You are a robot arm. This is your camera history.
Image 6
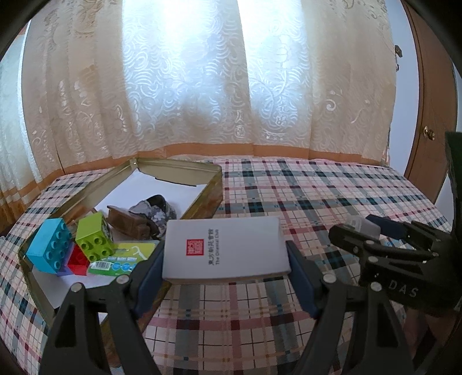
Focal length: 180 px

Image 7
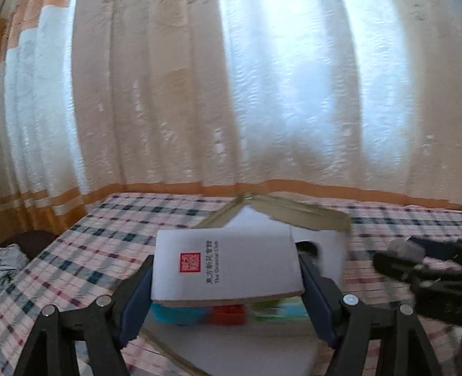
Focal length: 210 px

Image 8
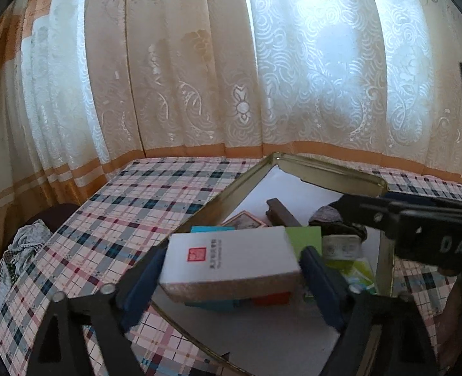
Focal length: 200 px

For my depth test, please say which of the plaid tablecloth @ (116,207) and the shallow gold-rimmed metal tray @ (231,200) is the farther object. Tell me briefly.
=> The plaid tablecloth is more distant.
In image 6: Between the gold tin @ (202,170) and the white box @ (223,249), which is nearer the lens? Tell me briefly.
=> Going with the white box.
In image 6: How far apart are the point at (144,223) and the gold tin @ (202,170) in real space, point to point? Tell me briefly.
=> Just about 13.4 centimetres.
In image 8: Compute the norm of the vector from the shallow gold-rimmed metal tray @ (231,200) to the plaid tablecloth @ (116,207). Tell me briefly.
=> About 21.7 centimetres, straight-line.
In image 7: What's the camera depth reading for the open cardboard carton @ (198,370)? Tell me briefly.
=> Maybe 10.5 centimetres.
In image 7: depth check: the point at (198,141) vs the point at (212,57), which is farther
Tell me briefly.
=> The point at (198,141) is the more distant one.
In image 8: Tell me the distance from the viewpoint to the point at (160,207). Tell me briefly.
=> Around 30.2 centimetres.
